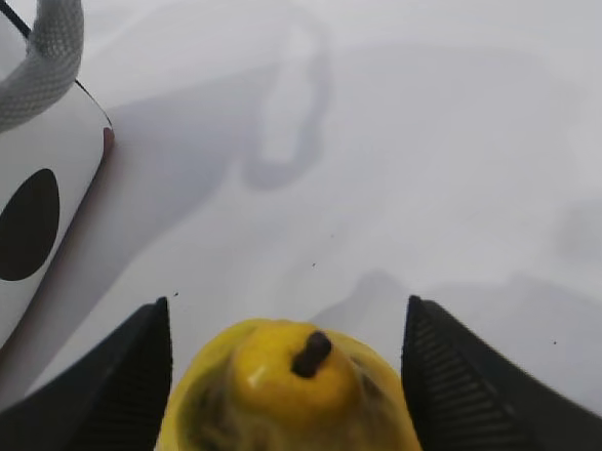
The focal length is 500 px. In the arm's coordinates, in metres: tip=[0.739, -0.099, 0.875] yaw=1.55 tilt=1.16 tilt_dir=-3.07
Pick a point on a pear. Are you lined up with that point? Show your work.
Pear: pixel (292, 414)
Where the gripper would land if lowered vertically: (321, 432)
Offset right in the image ≈ 0.004 m
Offset up in the image ≈ -0.026 m, after correcting for the viewing angle (in raw pixels, the point is above the landing spot)
Image right, in the arm's axes = (cos(yaw), sin(yaw)) = (cos(1.55), sin(1.55)) = (0.021, 1.000)
Image up, in the arm's axes = (-sin(yaw), cos(yaw)) = (-1.000, 0.021)
Move = offset right · image right + offset up · image up = 0.004 · (0.021, 1.000) + (-0.026) · (-1.000, 0.021) = (0.026, 0.003) m
Goal = tip + move = (0.739, -0.099) + (0.026, 0.003) = (0.765, -0.096) m
Distance to move = √(0.026² + 0.003²) = 0.026 m
Lined up (within 0.02 m)? 0.026 ≥ 0.02, so no
